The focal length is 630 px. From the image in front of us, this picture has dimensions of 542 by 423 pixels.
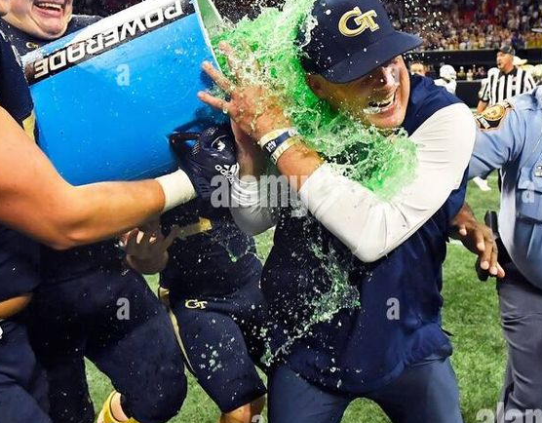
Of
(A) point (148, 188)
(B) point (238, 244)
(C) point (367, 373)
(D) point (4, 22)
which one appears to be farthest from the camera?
(B) point (238, 244)

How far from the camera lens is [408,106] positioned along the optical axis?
181 centimetres

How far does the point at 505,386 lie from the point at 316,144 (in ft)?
4.71

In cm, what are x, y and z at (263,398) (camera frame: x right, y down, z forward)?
(-4, 91, 305)

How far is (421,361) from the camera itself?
1856 mm

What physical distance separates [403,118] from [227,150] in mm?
515

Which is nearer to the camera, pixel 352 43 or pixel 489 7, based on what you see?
pixel 352 43

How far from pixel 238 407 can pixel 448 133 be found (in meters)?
1.54

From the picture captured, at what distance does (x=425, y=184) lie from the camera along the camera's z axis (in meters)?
1.70

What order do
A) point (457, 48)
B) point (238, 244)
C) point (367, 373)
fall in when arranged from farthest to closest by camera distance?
point (457, 48), point (238, 244), point (367, 373)

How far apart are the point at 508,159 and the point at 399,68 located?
2.94 feet

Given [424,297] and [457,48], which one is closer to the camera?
[424,297]

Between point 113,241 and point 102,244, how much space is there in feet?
0.14

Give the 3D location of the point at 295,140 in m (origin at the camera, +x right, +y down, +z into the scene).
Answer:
(0.06, -0.18, 1.60)

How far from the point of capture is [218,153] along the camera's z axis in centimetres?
162

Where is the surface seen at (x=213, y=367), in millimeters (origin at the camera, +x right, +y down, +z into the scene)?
(-241, 661, 2643)

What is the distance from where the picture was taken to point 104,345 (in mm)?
2312

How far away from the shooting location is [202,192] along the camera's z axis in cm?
158

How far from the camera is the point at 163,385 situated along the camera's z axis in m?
2.34

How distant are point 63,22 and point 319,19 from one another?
1.26m

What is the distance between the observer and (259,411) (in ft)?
9.41

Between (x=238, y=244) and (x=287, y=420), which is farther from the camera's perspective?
(x=238, y=244)

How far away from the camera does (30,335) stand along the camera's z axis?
213 cm
